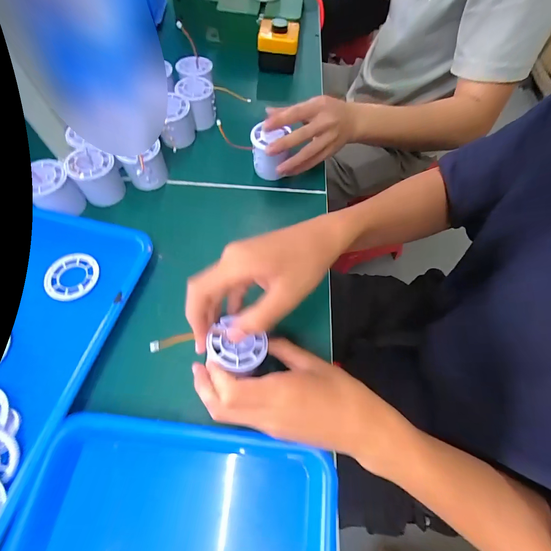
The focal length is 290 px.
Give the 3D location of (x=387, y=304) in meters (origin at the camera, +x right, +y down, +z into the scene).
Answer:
(0.193, 0.050, 0.502)

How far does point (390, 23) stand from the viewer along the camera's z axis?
647 millimetres

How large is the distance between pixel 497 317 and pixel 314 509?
0.828ft

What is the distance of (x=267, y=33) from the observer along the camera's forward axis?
510 mm

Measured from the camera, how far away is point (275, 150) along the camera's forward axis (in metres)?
0.367

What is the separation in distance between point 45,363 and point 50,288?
8.4cm

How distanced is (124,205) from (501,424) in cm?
51.5

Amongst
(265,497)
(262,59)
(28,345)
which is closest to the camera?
(265,497)

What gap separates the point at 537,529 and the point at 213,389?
29.0 centimetres

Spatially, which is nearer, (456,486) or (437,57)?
(456,486)

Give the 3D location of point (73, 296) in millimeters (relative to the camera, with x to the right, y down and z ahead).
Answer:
(-228, 24, 330)

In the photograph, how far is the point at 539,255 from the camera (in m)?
0.246

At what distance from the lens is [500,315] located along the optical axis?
0.953 feet

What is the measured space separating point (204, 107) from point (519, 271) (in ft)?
1.477

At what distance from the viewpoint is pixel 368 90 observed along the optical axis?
696 millimetres

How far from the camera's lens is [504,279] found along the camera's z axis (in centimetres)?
28.5

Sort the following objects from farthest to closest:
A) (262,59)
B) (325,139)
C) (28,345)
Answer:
(262,59) → (325,139) → (28,345)

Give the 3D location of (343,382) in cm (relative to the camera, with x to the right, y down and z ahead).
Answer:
(5.7, 8.9, 24.2)

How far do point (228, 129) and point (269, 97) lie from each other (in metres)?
0.200

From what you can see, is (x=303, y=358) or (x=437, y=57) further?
(x=437, y=57)

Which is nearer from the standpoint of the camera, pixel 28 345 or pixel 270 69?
pixel 28 345

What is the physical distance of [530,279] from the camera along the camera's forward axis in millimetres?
256

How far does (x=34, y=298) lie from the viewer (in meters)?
0.326
